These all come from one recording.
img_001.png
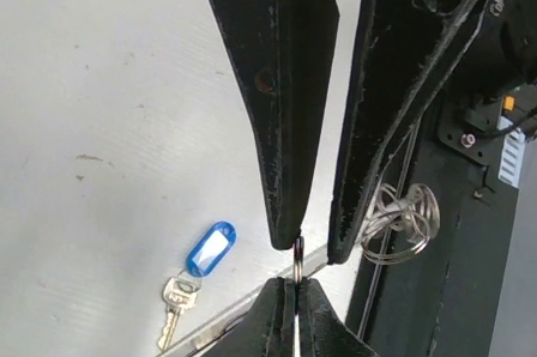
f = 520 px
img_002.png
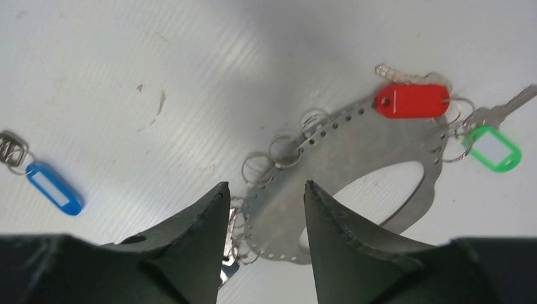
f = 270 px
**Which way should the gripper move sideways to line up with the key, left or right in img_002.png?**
Right.

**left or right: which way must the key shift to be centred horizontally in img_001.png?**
Right.

